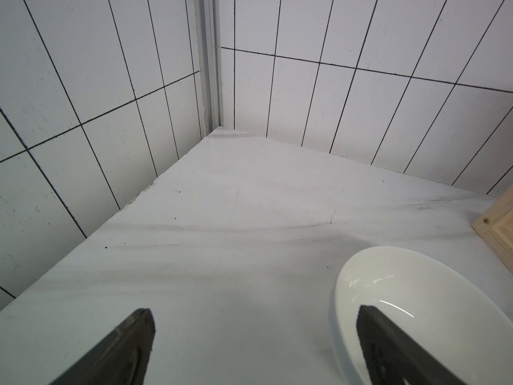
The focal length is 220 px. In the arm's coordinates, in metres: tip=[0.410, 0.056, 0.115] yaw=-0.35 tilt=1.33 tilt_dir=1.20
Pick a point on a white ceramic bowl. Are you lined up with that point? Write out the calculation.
White ceramic bowl: pixel (440, 309)
Where the gripper would land if it went straight down: (238, 376)
Offset right in the image ≈ 0.151 m
Offset up in the image ≈ 0.032 m
Image right, in the arm's axes = (cos(yaw), sin(yaw)) = (cos(-0.35), sin(-0.35)) = (0.939, -0.343)
Image up, in the arm's axes = (-sin(yaw), cos(yaw)) = (0.343, 0.939)
Move = offset right · image right + offset up · image up = 0.151 · (0.939, -0.343) + 0.032 · (0.343, 0.939) = (0.153, -0.022) m
Goal = tip + move = (0.410, 0.056) + (0.153, -0.022) = (0.563, 0.034) m
Length of the move = √(0.153² + (-0.022)²) = 0.155 m
Lined up (within 0.02 m)? 0.155 ≥ 0.02, so no
